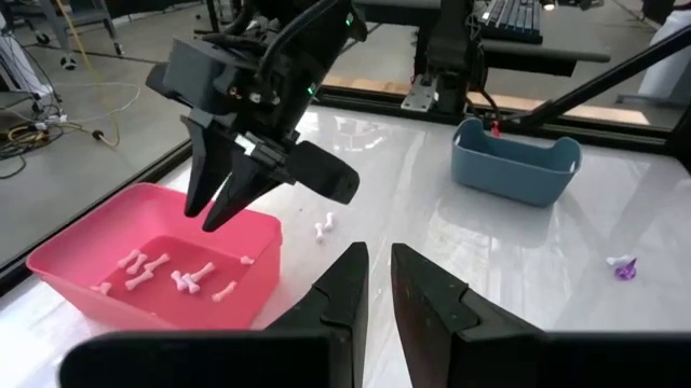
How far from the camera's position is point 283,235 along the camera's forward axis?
1.327 feet

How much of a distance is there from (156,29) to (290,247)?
5.37 meters

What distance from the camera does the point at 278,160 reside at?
0.25m

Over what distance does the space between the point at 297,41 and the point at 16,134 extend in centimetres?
303.2

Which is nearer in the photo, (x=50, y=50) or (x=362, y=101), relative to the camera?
(x=362, y=101)

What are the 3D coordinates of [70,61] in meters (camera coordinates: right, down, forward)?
(-2.781, -1.356, 3.461)

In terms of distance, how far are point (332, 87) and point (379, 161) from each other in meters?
0.28

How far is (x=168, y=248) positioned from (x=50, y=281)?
11.2 centimetres

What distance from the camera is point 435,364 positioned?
0.07m

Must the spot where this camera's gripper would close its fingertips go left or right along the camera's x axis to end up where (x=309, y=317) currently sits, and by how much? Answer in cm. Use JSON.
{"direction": "left", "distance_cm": 1.7}

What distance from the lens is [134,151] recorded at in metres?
2.20

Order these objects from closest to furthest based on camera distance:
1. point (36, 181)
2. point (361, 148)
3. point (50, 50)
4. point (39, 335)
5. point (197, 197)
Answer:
point (197, 197), point (39, 335), point (361, 148), point (36, 181), point (50, 50)

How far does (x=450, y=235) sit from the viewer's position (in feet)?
1.32

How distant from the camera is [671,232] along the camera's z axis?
407mm

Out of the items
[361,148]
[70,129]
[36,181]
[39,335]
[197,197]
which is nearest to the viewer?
[197,197]

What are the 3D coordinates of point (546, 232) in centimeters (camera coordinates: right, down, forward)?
(23.2, 4.1, 40.6)

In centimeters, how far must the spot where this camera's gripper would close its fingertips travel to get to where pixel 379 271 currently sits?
26.1

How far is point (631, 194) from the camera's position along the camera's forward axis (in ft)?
1.52

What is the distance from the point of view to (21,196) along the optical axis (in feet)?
6.05

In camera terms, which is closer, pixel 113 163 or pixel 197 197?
pixel 197 197

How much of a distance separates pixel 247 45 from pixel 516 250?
33.6 cm

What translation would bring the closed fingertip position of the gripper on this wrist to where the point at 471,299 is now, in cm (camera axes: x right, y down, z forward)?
(1.4, 0.1, -4.0)

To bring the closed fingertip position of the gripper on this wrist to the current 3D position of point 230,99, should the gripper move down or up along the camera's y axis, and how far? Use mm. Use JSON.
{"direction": "up", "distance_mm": 78}

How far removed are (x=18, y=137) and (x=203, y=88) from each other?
2988 millimetres

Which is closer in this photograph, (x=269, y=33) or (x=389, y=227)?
(x=269, y=33)

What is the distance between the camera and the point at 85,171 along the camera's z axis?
79.78 inches

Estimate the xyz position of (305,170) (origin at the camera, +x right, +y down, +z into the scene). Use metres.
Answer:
(-0.028, -0.017, 0.229)
